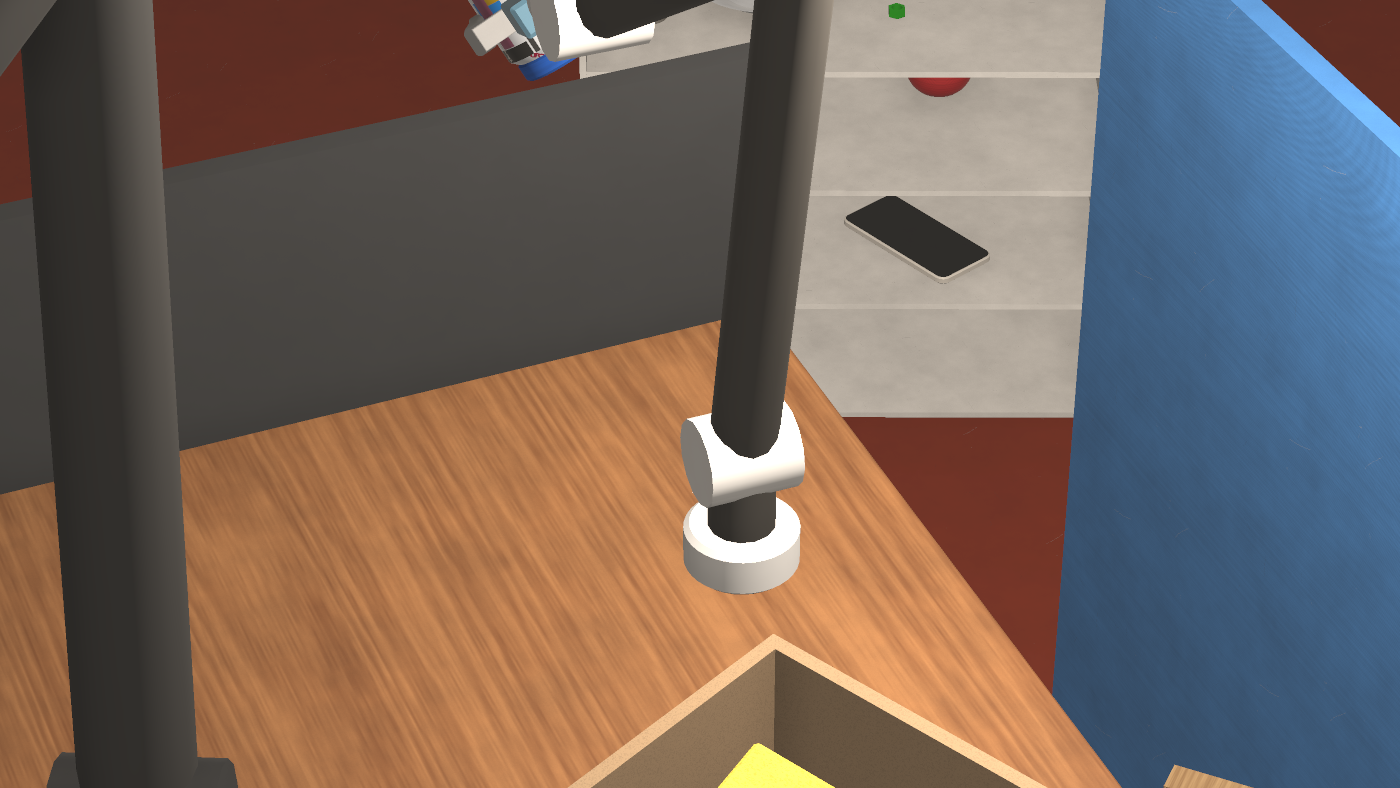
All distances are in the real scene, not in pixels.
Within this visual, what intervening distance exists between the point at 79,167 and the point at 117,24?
0.08 m

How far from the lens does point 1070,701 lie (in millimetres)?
3073

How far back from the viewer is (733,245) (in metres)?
2.25

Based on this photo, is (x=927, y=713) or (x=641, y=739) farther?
(x=927, y=713)

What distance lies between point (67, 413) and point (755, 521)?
64.2 centimetres

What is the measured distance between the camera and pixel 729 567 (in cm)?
241.0

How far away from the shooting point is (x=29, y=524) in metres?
2.49

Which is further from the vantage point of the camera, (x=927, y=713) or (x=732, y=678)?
(x=927, y=713)

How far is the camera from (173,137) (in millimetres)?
4175

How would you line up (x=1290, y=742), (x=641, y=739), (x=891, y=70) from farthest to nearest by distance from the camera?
(x=891, y=70) → (x=1290, y=742) → (x=641, y=739)

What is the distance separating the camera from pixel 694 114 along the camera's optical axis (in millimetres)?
2574

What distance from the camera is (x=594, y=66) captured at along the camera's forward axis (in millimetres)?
3486

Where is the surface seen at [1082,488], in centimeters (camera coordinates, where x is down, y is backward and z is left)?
(7.9, -294.4, -31.9)

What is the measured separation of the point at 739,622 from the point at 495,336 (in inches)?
13.40

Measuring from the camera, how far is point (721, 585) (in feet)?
7.95

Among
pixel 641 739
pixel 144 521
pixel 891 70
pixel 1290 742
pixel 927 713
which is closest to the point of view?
pixel 144 521

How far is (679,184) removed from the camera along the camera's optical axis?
102.53 inches

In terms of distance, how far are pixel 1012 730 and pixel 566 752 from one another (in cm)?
29.3

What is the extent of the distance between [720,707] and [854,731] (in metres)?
0.08

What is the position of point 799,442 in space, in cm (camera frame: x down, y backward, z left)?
(3.3, -238.2, -6.7)

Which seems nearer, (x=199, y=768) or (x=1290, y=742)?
(x=199, y=768)

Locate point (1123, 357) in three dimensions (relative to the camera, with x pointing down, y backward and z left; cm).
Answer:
(-2.9, -281.0, -33.7)

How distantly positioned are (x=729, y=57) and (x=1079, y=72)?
3.214ft
